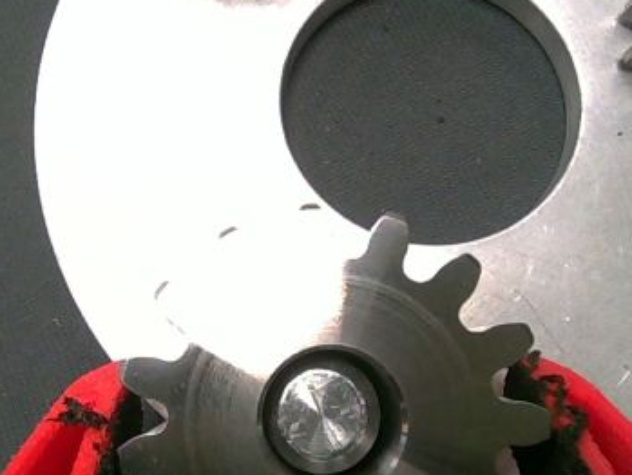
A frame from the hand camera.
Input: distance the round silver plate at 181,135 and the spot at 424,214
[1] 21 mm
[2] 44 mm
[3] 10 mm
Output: 2
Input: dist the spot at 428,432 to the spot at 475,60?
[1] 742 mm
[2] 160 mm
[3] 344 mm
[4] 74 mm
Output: 4
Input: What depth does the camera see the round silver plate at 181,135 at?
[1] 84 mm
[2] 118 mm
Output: 2
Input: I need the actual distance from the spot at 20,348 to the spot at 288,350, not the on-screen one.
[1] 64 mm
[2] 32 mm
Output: 1
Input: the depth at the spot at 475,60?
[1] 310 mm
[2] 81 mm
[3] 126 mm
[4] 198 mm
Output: 3
